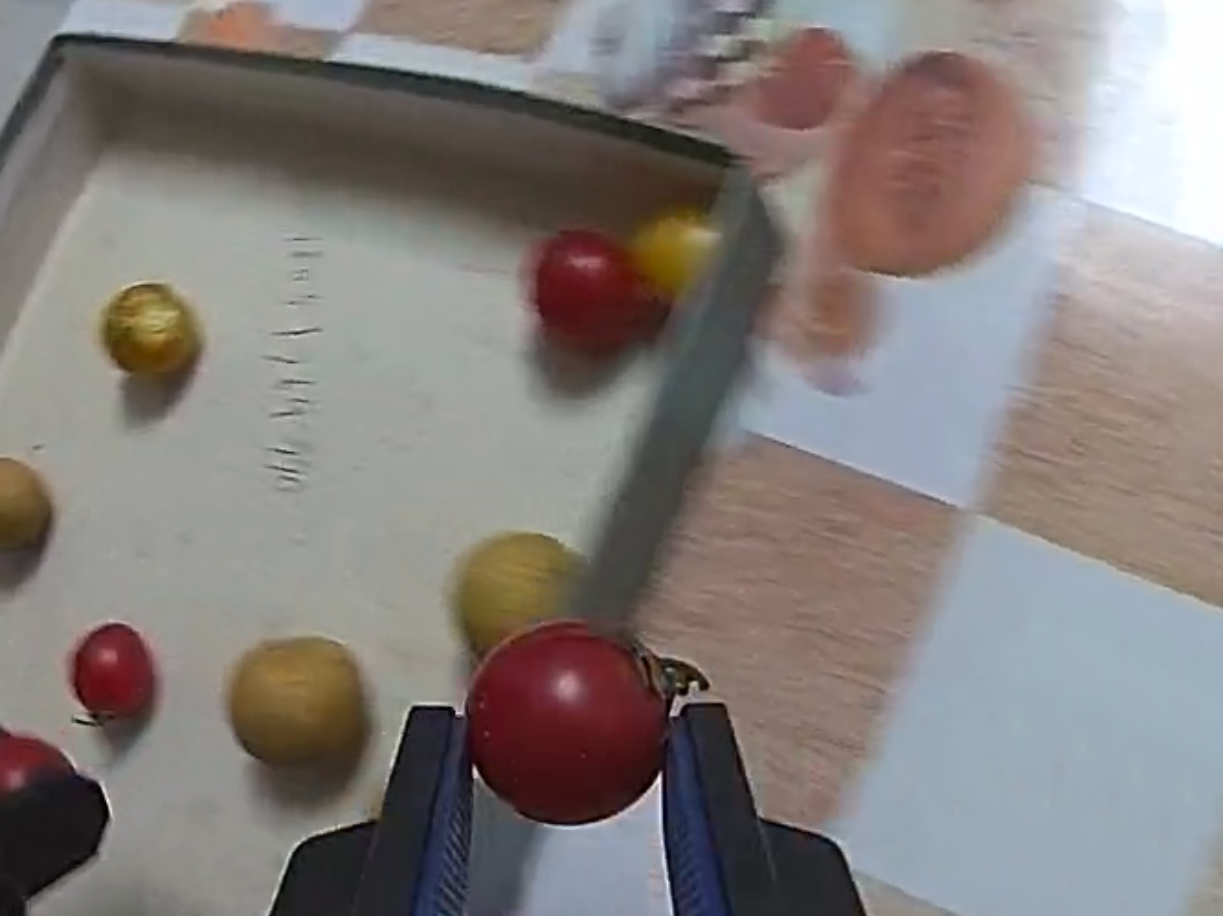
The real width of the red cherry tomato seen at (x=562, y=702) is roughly 2.1 centimeters.
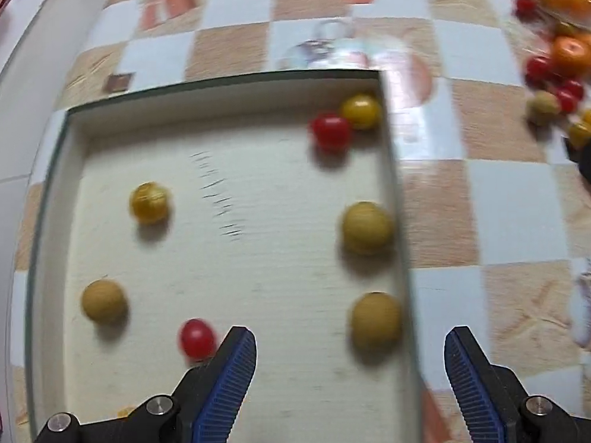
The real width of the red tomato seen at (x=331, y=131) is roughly 2.2 centimeters.
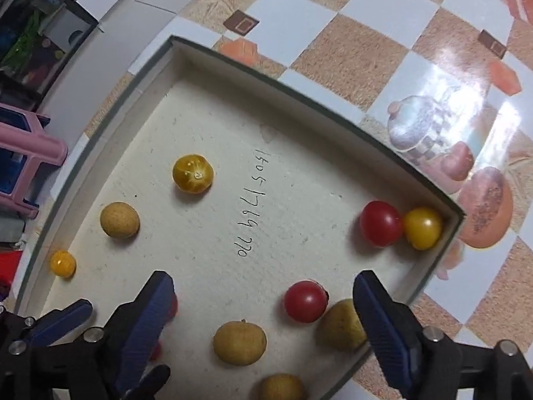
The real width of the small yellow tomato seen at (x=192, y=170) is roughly 2.4 centimeters.
